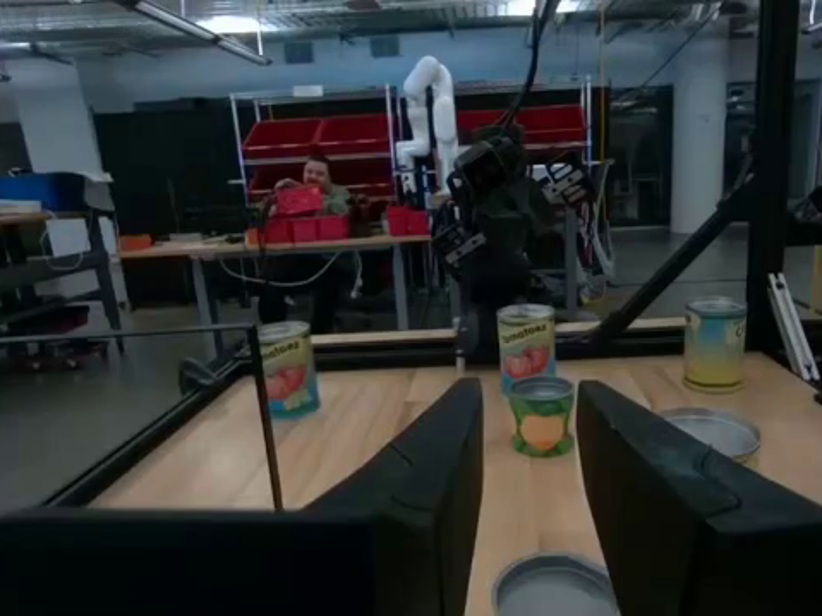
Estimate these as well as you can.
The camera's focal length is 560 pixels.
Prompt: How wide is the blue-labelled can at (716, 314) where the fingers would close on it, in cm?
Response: ~6.4 cm

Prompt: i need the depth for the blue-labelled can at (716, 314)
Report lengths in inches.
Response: ~24.8 in

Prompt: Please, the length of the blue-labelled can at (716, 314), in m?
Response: ~0.111 m

